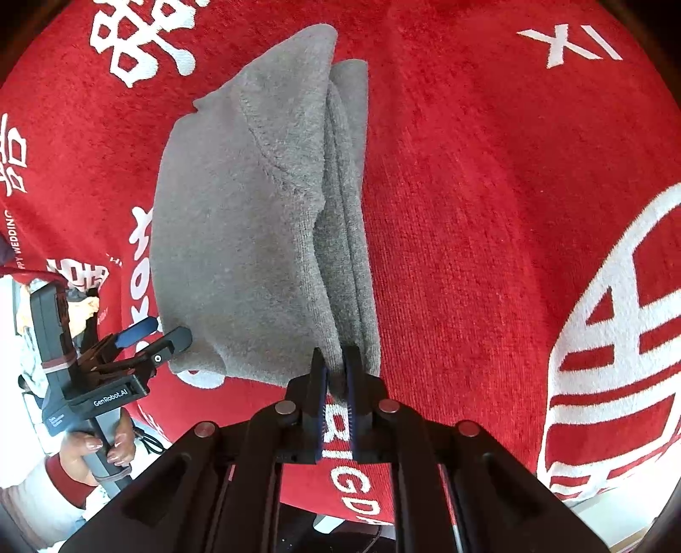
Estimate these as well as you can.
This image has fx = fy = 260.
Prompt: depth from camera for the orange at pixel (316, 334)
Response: This photo doesn't show any orange.

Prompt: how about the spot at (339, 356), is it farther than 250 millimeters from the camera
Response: No.

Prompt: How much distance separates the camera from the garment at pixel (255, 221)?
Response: It's roughly 157 millimeters from the lens.

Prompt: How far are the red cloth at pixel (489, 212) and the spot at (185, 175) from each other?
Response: roughly 234 millimeters

